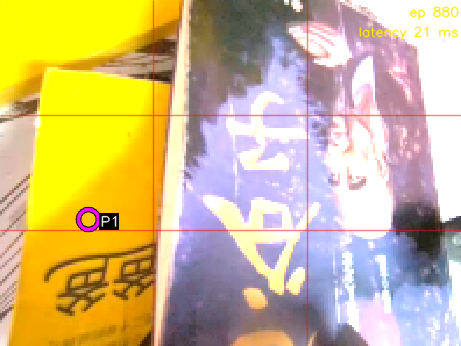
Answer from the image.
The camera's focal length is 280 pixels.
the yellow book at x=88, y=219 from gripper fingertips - 0.065 meters
